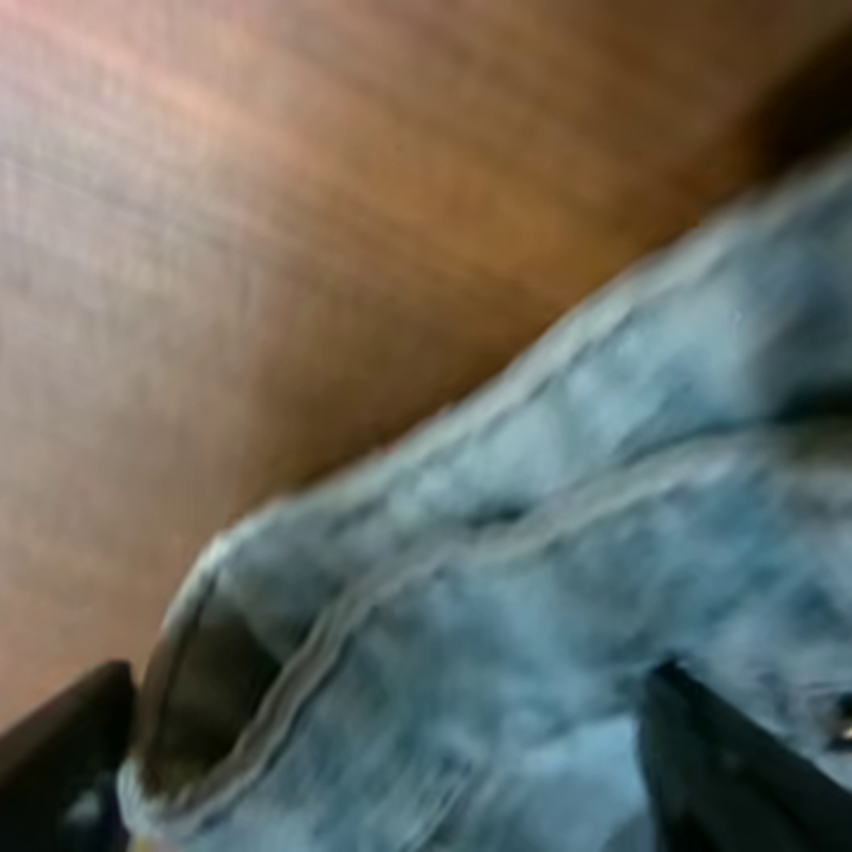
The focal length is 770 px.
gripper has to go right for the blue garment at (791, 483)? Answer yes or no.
Yes.
